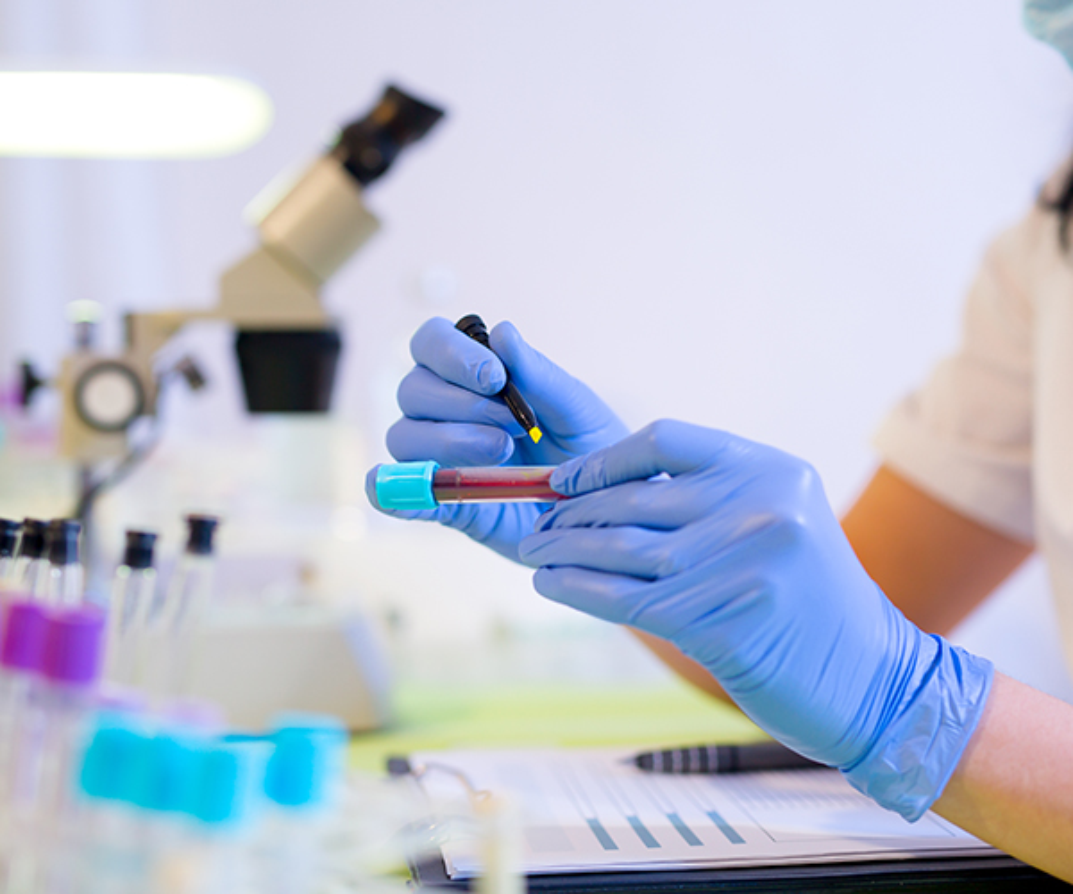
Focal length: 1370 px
> will need to grip the black pen on desk at pixel [726, 759], how wide is it
Around 11mm.
> will need to grip the test tube at pixel [67, 700], how wide is it
Around 13mm.
> What is the distance between the camera and the test tube at pixel [67, 700]?
Around 361mm.
> What's the depth to the blue nitrile glove at pixel [762, 601]?
Around 424mm.
